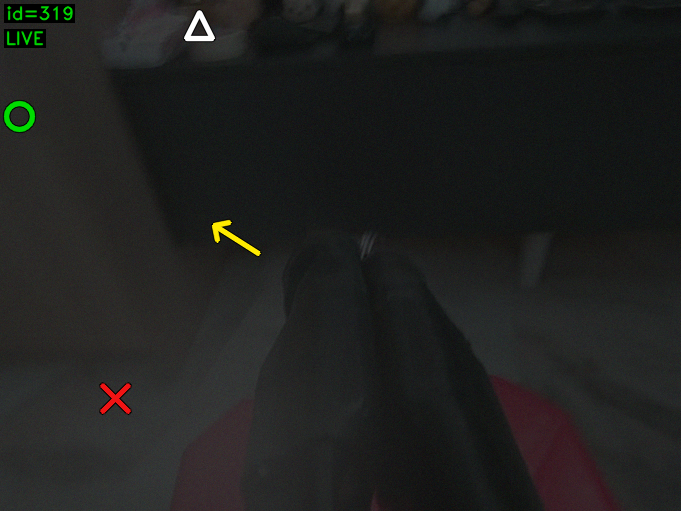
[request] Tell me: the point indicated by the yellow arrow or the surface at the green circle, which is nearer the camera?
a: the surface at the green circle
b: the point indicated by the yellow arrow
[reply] a
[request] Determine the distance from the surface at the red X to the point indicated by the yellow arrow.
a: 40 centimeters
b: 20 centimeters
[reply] a
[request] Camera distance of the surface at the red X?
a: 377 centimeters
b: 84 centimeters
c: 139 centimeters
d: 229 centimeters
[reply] b
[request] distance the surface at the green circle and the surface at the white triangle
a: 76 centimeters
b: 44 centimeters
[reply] b
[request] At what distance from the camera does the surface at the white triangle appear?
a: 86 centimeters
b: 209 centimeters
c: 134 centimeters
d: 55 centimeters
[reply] a
